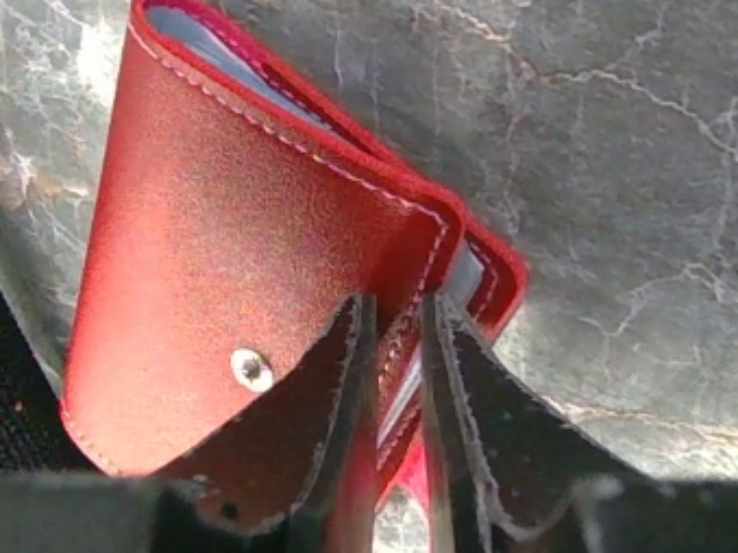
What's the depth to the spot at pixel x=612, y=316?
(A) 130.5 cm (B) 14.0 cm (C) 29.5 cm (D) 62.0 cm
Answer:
(B) 14.0 cm
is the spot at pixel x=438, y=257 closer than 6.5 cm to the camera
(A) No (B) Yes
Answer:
(A) No
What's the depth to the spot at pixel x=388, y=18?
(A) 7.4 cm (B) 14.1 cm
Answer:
(B) 14.1 cm
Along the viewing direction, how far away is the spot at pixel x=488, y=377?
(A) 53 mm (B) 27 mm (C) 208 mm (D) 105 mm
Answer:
(D) 105 mm
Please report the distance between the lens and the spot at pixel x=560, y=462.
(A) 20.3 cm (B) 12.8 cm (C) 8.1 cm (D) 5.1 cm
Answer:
(C) 8.1 cm
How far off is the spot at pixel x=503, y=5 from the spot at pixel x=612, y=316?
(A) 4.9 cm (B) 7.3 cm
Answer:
(A) 4.9 cm
